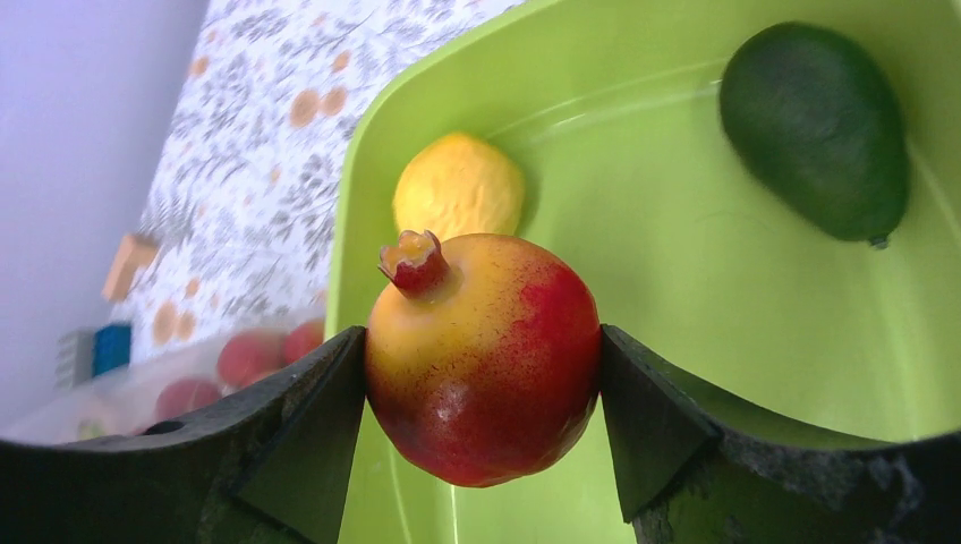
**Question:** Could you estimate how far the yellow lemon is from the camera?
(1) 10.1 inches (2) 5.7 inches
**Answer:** 1

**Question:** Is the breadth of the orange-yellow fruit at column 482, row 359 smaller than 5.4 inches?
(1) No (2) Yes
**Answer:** 2

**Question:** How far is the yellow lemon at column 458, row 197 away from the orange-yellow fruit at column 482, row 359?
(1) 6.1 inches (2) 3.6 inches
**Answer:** 1

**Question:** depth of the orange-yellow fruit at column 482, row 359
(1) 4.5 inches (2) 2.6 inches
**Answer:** 1

